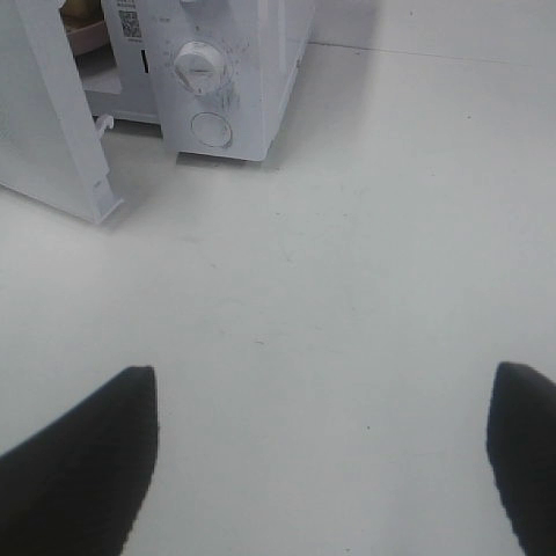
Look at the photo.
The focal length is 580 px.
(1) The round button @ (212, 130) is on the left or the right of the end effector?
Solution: Left.
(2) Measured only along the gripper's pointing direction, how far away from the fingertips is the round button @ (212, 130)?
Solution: 407 millimeters.
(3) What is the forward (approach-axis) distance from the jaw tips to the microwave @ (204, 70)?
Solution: 362 millimeters.
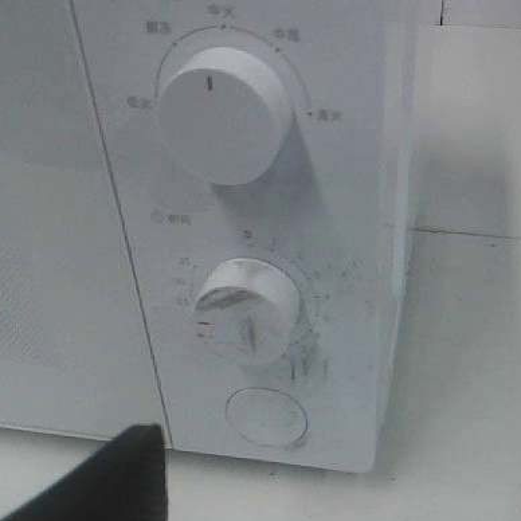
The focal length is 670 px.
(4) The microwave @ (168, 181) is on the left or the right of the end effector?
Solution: Left.
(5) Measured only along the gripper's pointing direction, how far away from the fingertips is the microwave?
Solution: 126 millimeters.
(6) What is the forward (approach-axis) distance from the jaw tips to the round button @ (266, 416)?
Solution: 149 millimeters.
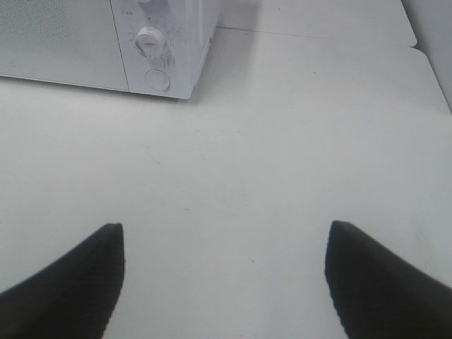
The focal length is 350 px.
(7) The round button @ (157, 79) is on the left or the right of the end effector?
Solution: Left.
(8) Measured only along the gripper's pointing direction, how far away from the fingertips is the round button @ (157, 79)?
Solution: 407 millimeters.
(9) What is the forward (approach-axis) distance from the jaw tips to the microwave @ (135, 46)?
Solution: 367 millimeters.
